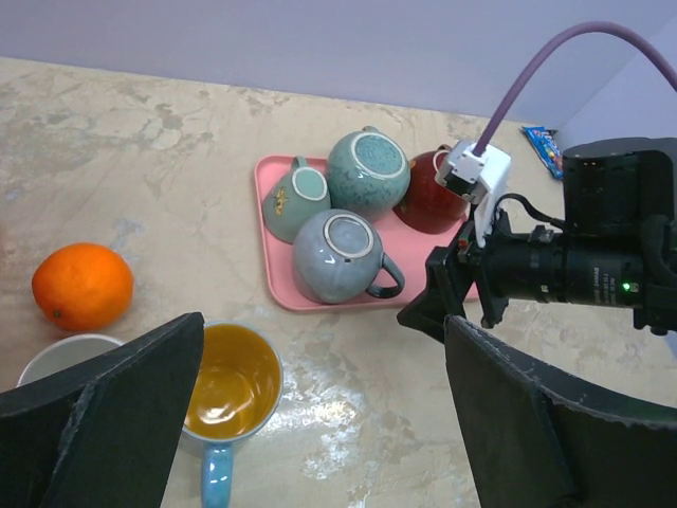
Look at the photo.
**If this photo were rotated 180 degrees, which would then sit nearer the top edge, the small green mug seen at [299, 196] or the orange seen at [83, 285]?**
the orange

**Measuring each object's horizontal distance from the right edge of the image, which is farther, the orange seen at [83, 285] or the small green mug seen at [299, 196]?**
the orange

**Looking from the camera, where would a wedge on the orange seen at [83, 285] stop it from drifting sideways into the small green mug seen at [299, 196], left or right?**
right

